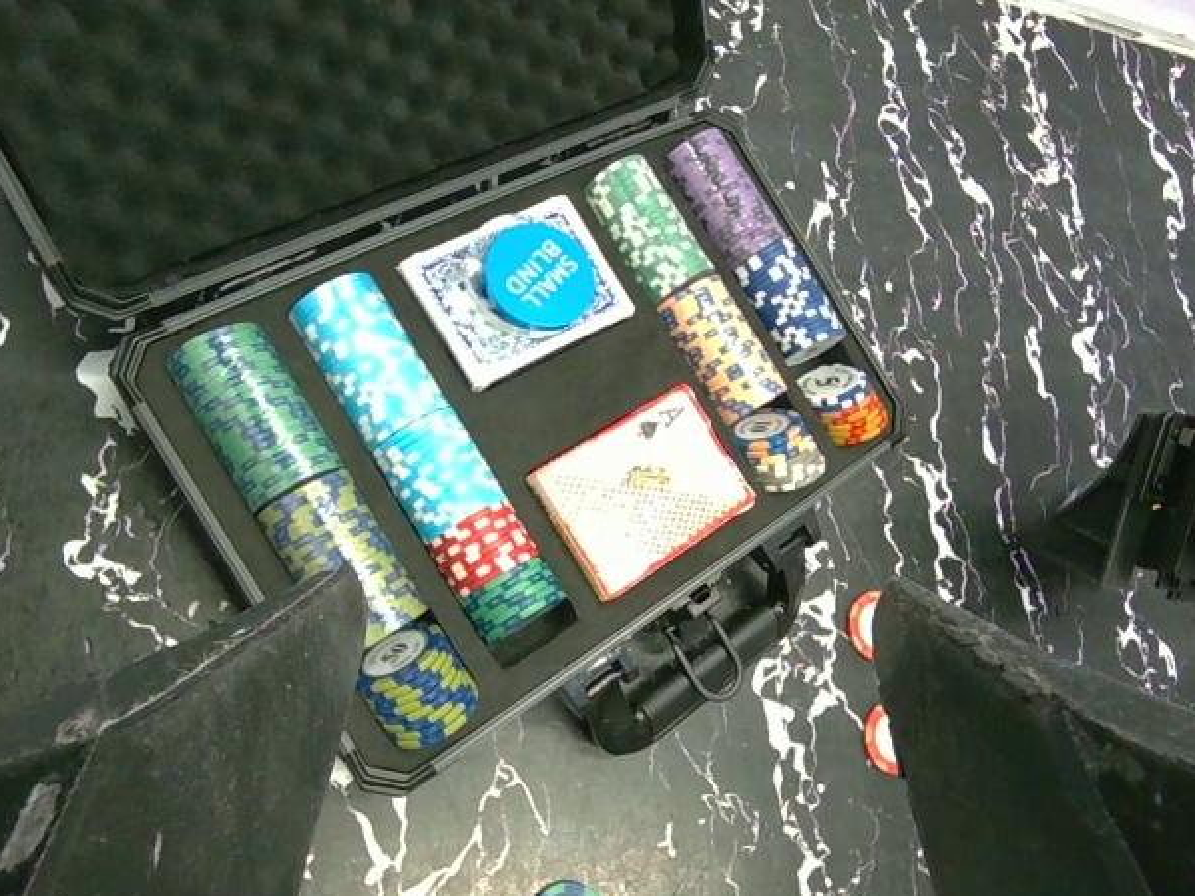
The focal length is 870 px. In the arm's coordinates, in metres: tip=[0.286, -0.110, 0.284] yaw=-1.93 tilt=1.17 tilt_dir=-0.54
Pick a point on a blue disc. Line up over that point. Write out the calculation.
Blue disc: pixel (538, 269)
Where the gripper would land: (411, 657)
Offset right in the image ~ 0.042 m
Offset up in the image ~ 0.166 m
Image right, in the arm's axes = (cos(yaw), sin(yaw)) = (cos(-1.93), sin(-1.93)) = (-0.352, -0.936)
Image up, in the arm's axes = (-sin(yaw), cos(yaw)) = (0.936, -0.352)
Move = offset right * image right + offset up * image up = 0.042 * (-0.352, -0.936) + 0.166 * (0.936, -0.352) = (0.141, -0.098) m
Goal = tip + move = (0.286, -0.110) + (0.141, -0.098) = (0.427, -0.208) m
Length of the move = sqrt(0.141**2 + (-0.098)**2) = 0.172 m
Already lined up (within 0.02 m)? 0.172 >= 0.02, so no
